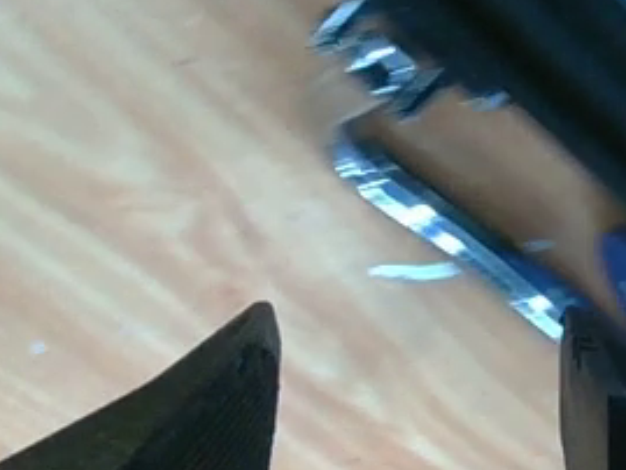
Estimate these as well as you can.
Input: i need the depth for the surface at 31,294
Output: It's 8.0 inches away.
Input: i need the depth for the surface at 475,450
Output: It's 8.4 inches away.
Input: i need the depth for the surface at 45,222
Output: It's 7.7 inches away.
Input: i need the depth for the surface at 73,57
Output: It's 7.1 inches away.
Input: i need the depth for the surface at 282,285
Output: It's 7.8 inches away.
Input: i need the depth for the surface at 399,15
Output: It's 5.3 inches away.
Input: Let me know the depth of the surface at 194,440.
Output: It's about 4.0 inches away.
